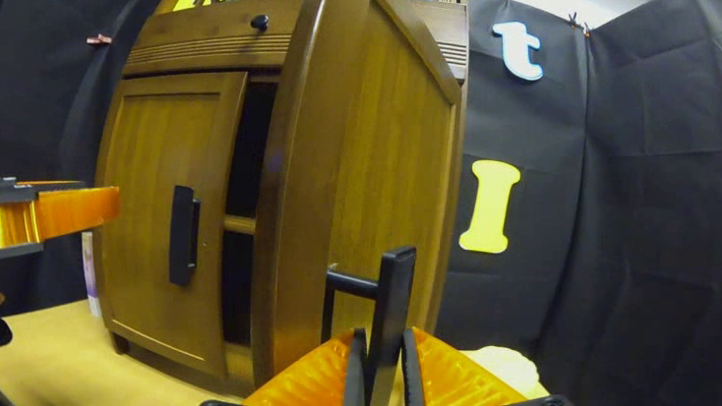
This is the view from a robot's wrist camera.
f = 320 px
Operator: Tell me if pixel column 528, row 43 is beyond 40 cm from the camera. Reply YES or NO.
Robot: YES.
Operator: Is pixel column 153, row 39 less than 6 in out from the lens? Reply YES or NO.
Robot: NO.
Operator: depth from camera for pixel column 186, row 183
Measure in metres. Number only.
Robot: 0.386
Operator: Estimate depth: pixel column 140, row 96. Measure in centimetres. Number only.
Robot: 38.6
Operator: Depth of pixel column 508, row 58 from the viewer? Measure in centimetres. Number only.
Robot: 87.3
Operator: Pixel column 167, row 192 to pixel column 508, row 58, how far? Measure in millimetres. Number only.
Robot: 1053
